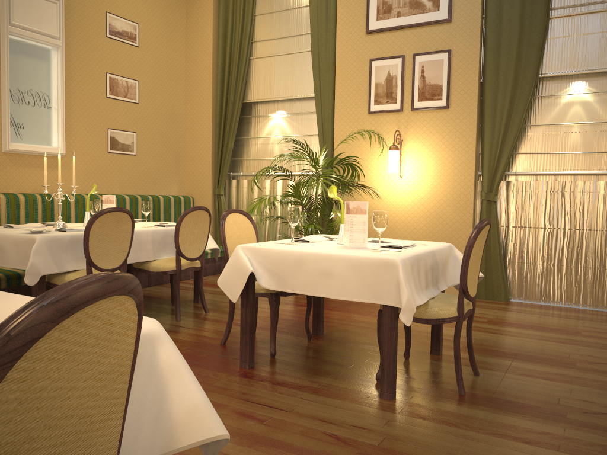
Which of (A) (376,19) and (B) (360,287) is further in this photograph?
(A) (376,19)

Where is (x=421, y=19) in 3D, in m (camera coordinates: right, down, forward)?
(1.28, -2.25, 5.68)

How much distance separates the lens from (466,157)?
18.1 ft

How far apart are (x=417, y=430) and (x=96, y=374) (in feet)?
6.40

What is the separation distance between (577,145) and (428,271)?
3124mm

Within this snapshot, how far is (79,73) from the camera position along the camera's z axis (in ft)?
19.4

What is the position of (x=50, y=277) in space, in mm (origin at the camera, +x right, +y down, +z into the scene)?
(-1785, 353, 3702)

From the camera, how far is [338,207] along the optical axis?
6017 mm

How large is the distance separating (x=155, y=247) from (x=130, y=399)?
3456 millimetres

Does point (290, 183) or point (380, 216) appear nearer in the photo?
point (380, 216)

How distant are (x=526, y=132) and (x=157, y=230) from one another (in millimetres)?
3811

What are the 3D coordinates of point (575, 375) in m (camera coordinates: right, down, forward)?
(1.65, 0.90, 3.19)

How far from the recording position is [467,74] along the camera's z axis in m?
5.48

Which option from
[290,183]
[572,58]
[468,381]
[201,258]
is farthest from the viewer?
[290,183]

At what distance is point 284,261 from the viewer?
2.97 m

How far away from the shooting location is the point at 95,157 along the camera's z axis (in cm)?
615

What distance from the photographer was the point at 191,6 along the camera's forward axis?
7.27 meters

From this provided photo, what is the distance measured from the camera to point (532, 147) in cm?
542

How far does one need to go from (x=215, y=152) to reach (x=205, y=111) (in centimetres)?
58

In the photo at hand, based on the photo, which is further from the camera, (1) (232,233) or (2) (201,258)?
(2) (201,258)

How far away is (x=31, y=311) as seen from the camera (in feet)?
1.91

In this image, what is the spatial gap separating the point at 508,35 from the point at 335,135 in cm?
212

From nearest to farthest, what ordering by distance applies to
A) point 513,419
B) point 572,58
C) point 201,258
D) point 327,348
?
point 513,419 < point 327,348 < point 201,258 < point 572,58
